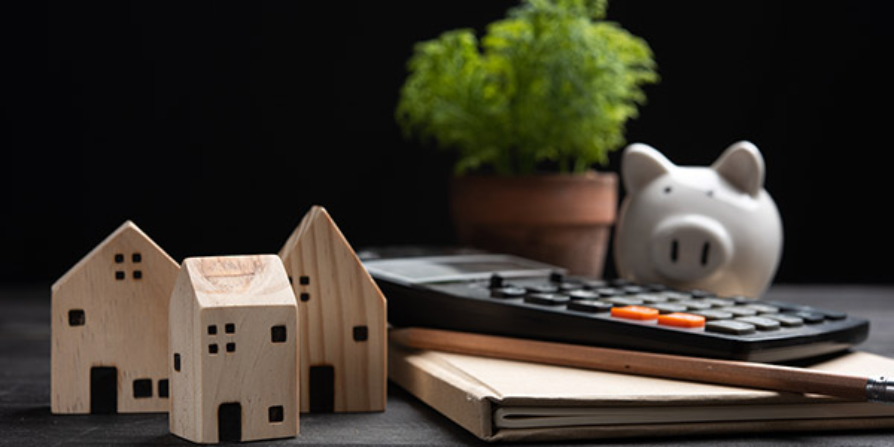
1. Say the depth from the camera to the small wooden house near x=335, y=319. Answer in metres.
0.459
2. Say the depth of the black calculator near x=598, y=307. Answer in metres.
0.480
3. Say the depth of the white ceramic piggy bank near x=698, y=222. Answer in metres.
0.582
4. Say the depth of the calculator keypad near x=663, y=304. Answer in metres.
0.499
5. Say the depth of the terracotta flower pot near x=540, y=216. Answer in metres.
0.695
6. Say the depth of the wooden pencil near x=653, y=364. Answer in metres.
0.456
